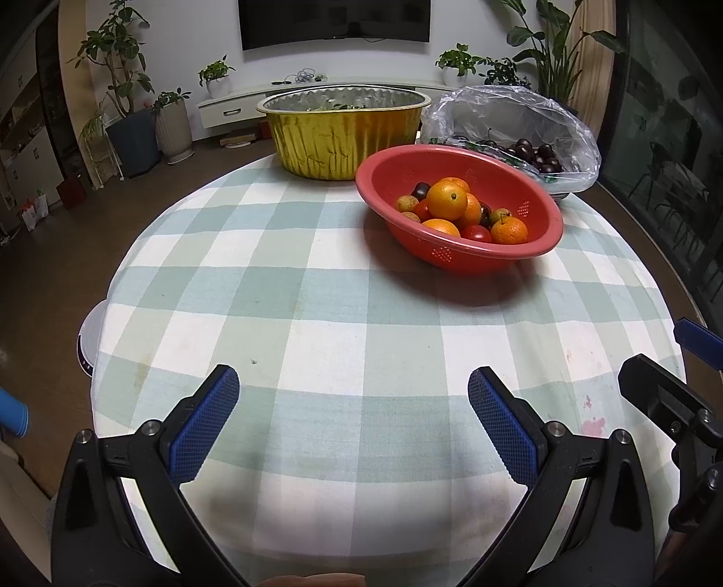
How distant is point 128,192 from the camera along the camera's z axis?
1.52 meters

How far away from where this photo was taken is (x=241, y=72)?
1.53m

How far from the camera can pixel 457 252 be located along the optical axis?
7.31 inches

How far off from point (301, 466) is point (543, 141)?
533 mm

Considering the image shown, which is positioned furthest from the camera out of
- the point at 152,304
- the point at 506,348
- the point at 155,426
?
the point at 152,304

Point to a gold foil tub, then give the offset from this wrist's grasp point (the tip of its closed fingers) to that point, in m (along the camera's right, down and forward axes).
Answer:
(344, 136), offset (-0.010, -0.210, 0.154)

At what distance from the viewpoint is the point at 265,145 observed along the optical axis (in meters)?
1.74

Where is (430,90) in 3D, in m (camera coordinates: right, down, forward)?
(0.508, -1.309, 1.435)

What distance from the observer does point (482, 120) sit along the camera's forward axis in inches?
13.35

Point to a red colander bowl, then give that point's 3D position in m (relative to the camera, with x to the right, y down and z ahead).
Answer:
(533,199), at (0.187, -0.093, 0.233)

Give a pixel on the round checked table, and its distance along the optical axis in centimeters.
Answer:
(316,289), 22.0 centimeters

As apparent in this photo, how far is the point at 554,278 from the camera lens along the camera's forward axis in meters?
0.23

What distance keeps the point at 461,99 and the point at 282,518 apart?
494 mm

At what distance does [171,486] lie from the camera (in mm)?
41

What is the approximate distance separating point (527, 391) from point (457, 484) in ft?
0.27

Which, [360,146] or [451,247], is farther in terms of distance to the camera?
[360,146]

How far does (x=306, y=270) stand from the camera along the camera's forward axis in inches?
9.23

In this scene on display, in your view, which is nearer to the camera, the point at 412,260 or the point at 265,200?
the point at 412,260

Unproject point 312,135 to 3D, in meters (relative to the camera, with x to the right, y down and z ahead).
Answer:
(-0.047, -0.180, 0.289)

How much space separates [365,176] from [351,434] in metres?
0.20
